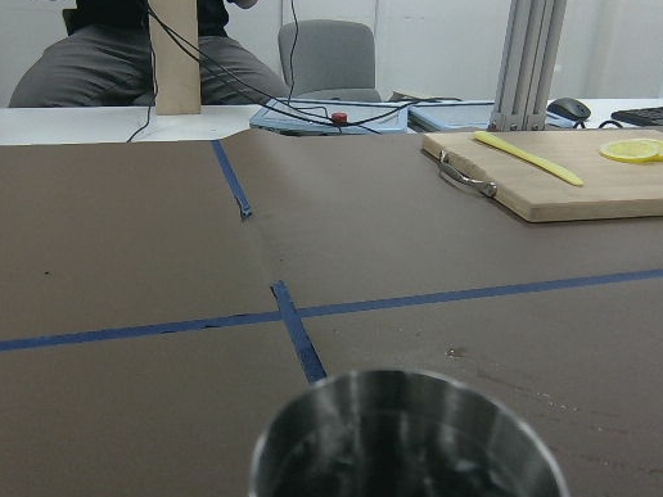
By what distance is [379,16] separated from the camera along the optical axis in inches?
103.47

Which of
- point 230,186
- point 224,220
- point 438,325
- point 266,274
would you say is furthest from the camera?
point 230,186

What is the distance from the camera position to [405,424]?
19.9 cm

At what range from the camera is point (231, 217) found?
493mm

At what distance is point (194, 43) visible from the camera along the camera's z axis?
1.222 meters

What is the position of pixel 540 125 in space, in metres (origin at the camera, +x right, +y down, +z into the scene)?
(0.272, -0.161, 0.783)

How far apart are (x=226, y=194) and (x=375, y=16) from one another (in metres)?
2.316

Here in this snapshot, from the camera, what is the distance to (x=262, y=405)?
285 millimetres

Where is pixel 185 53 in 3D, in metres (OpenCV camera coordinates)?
(-0.299, -0.401, 1.217)

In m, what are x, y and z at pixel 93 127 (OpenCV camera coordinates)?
(-0.456, -0.231, 1.134)

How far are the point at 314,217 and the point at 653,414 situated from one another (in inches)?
11.40

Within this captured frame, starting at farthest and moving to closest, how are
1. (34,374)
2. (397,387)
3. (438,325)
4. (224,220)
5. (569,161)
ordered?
(569,161) > (224,220) > (438,325) > (34,374) > (397,387)

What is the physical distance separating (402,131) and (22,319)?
34.21 inches

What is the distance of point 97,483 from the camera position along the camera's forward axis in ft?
0.777

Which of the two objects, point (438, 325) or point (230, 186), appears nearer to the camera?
point (438, 325)

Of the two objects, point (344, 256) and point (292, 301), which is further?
point (344, 256)

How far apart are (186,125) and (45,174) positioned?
640mm

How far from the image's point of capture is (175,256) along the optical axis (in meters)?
0.424

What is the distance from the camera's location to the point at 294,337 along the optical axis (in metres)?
0.338

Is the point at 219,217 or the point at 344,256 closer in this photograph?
the point at 344,256

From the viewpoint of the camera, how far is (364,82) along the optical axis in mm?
2321

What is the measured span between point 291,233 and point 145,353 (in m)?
0.181

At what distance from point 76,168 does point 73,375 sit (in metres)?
0.346
